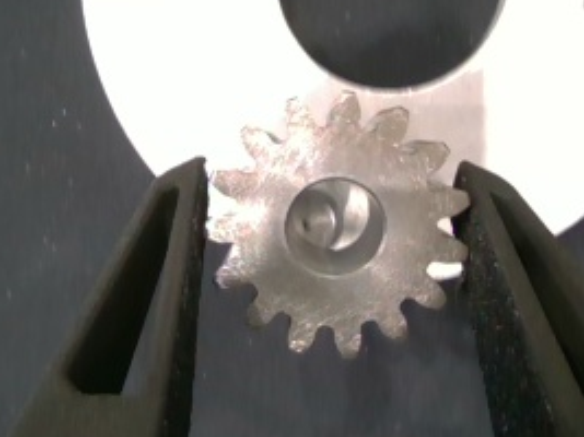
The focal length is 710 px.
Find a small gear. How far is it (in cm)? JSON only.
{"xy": [335, 237], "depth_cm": 12.1}
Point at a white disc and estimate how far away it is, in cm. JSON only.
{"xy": [554, 108], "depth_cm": 15.5}
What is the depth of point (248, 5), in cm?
15.3
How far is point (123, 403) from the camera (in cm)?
7.5
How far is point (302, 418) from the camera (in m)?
0.180
